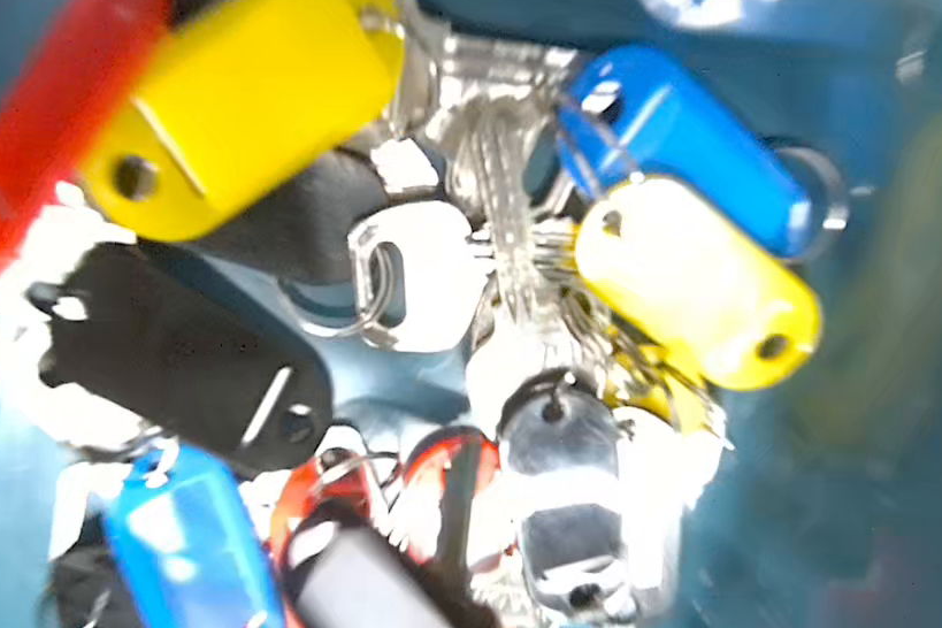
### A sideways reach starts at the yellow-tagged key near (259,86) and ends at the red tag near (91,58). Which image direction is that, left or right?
Left.

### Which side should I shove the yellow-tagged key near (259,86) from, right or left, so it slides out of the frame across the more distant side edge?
Left.

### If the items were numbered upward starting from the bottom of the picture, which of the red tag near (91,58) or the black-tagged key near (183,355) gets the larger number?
The red tag.

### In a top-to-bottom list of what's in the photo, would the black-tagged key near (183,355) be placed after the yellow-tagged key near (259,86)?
Yes.

